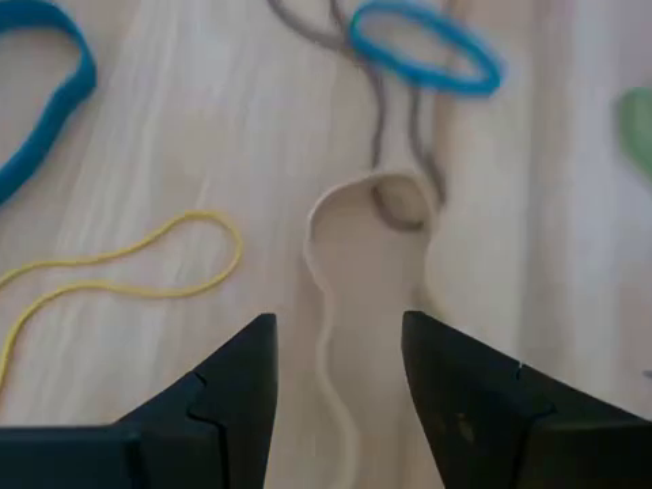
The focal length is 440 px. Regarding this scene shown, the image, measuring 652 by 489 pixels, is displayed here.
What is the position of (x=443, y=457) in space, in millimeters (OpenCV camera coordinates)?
(23, 41, 86)

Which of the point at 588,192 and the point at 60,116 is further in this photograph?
the point at 588,192

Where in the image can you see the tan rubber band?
(333, 272)

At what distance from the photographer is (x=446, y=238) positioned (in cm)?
19.3

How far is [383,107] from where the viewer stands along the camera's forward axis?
202 millimetres

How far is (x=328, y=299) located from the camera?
0.175 metres

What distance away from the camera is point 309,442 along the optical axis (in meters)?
0.163

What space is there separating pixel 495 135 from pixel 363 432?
145mm

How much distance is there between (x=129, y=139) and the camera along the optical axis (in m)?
0.174

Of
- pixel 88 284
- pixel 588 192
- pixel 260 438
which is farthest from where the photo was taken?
pixel 588 192

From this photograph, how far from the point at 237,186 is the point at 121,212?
0.152 feet

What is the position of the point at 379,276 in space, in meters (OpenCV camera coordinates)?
(0.022, 0.013, 0.183)

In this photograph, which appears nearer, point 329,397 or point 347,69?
point 329,397

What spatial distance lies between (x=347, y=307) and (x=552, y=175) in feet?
0.387

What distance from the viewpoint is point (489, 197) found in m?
0.202

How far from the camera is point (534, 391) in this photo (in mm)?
67

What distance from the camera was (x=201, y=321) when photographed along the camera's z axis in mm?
164

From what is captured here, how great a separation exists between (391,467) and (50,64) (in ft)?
0.693
